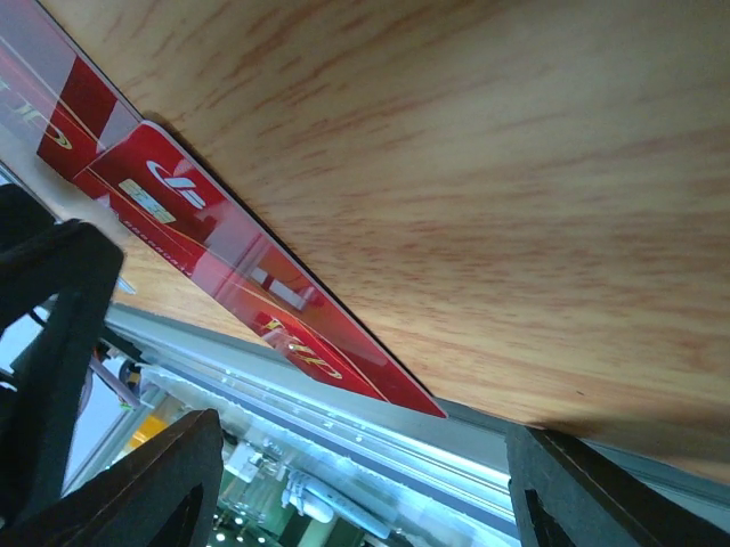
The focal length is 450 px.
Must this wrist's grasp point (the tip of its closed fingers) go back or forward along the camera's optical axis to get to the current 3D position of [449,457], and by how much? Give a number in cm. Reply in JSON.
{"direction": "forward", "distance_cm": 2.7}

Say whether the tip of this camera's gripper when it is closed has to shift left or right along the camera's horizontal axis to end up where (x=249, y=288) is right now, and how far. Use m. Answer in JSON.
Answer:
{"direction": "left", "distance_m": 0.025}

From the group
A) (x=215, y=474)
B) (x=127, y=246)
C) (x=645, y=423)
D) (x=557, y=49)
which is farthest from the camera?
(x=127, y=246)

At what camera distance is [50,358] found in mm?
103

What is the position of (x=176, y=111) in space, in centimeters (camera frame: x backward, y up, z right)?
(-5.6, 2.0, -2.3)

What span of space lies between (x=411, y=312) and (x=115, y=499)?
4.8 cm

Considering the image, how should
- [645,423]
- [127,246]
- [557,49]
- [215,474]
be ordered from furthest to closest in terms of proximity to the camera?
[127,246] > [215,474] > [645,423] > [557,49]

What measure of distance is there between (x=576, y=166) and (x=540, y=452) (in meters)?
0.06

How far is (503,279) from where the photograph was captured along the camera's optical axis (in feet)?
0.17

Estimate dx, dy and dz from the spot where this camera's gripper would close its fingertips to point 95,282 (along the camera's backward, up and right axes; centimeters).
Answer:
(-1.2, 3.1, -6.5)

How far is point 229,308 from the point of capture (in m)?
0.12

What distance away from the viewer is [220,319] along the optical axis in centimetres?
14.1

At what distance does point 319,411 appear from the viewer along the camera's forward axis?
169 millimetres

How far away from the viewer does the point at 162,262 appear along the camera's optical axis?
120mm

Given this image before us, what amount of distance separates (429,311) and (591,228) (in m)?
0.03

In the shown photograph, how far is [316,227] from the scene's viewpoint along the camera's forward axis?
2.45 inches

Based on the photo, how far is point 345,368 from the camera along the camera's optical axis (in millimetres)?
113

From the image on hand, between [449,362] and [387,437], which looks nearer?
[449,362]

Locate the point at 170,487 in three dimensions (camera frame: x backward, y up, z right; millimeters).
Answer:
(-73, -36, -31)

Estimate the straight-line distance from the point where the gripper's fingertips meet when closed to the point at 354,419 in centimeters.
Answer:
5.5

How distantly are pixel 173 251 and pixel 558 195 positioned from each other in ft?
0.29

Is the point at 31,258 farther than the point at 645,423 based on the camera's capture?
Yes

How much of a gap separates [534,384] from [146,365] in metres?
0.38

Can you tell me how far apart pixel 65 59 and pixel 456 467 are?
12.8 centimetres

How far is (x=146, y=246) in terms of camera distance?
115 mm

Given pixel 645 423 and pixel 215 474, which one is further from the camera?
pixel 215 474

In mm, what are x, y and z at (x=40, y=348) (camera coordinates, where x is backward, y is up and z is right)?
(-105, -18, -76)
